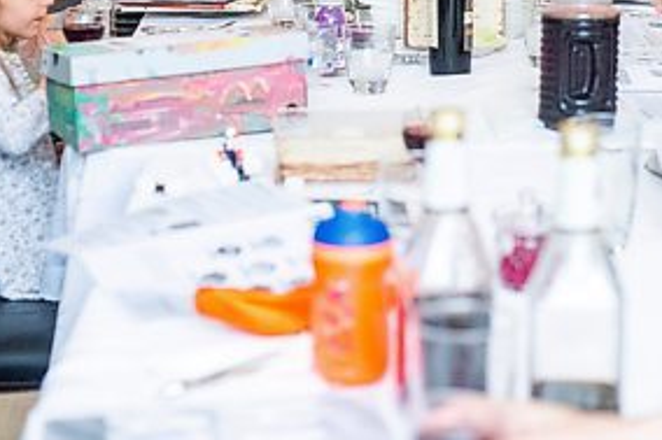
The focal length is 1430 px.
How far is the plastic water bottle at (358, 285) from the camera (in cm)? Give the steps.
Endpoints: (354, 210), (350, 387)
Actual size ≈ 13.8 cm
Apparent size = √((354 - 350)² + (387 - 210)²) = 177 px
Distance from the camera = focal length · actual size / apparent size = 1430 · 13.8 / 177 = 111.5 cm
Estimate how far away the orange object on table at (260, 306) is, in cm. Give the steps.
Endpoints: (196, 311), (311, 307)
Actual size ≈ 9.8 cm
Apparent size = √((311 - 196)² + (311 - 307)²) = 115 px
Distance from the camera = focal length · actual size / apparent size = 1430 · 9.8 / 115 = 121.9 cm
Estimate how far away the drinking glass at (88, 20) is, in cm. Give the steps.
Endpoints: (62, 22), (107, 22)
Actual size ≈ 8.0 cm
Apparent size = 107 - 62 = 45 px
Distance from the camera = focal length · actual size / apparent size = 1430 · 8.0 / 45 = 254.2 cm
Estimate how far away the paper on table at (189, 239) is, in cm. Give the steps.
Endpoints: (71, 262), (315, 211)
Actual size ≈ 23.5 cm
Apparent size = √((315 - 71)² + (262 - 211)²) = 249 px
Distance from the camera = focal length · actual size / apparent size = 1430 · 23.5 / 249 = 135.0 cm
